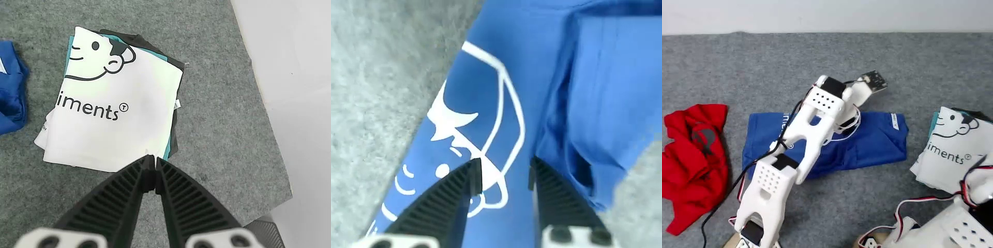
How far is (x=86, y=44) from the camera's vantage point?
28.9 cm

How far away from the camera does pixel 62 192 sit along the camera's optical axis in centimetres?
29.1

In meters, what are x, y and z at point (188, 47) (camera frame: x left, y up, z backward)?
(-0.034, 0.142, -0.429)

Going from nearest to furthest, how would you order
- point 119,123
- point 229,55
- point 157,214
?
point 119,123 < point 157,214 < point 229,55

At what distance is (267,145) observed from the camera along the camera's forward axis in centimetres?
47.1

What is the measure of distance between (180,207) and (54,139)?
0.218 m

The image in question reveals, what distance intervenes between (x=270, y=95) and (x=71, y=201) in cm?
40.8

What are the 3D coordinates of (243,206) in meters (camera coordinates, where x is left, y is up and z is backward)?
(-0.129, -0.145, -0.413)

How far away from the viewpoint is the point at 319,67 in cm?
38.8

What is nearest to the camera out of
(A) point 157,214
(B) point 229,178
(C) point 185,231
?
(C) point 185,231

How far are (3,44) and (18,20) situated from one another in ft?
0.159

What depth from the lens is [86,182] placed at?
306 millimetres

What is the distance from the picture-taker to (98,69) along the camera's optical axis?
0.969 ft

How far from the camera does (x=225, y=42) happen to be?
47.4 cm

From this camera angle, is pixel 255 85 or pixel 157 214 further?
pixel 255 85

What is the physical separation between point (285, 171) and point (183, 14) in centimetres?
37.0

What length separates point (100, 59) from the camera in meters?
0.296

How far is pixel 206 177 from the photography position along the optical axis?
391 mm

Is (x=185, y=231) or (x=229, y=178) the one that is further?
(x=229, y=178)

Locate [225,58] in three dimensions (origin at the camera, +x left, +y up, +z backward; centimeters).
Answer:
(-10.9, 13.2, -46.5)

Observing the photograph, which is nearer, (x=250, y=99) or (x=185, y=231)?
(x=185, y=231)

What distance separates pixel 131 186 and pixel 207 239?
45 millimetres

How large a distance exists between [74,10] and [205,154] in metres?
0.303
